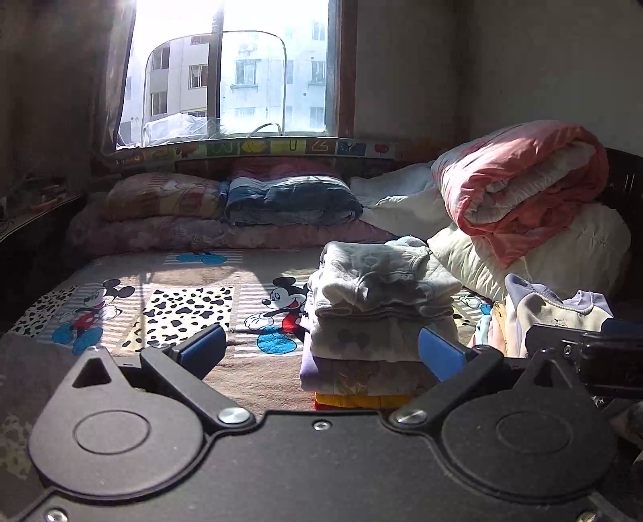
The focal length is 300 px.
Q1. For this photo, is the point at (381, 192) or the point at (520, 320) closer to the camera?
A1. point at (520, 320)

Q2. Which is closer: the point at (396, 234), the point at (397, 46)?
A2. point at (396, 234)

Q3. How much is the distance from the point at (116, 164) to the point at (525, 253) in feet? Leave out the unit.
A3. 6.1

